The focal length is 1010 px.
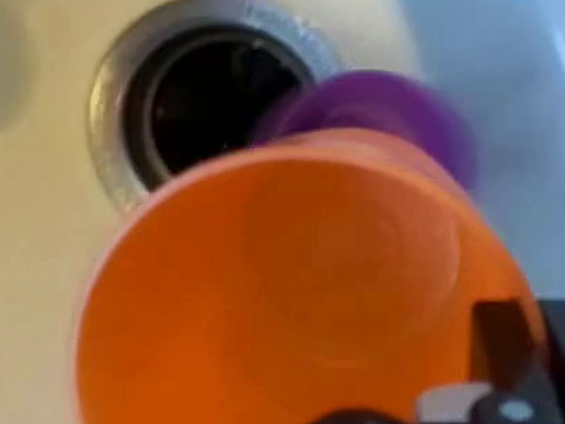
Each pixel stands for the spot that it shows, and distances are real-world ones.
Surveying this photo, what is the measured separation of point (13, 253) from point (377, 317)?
0.891 feet

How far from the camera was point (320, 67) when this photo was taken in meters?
0.440

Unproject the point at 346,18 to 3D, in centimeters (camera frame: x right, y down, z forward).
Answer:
(2.8, -8.3, 43.5)

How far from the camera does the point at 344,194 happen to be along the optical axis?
0.684 feet

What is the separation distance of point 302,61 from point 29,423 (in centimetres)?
20.1

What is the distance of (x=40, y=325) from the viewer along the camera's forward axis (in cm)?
44.9

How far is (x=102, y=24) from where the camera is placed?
435 mm

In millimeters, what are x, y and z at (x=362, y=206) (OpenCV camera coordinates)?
(17, -1, 209)

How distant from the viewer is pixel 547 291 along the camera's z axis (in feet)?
1.437

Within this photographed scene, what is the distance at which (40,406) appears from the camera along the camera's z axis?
451mm

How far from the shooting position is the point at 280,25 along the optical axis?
43.8cm

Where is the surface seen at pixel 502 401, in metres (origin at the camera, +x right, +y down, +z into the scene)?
(0.028, 0.024, 0.127)

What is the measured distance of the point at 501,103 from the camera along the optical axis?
432mm

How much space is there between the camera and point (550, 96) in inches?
16.86
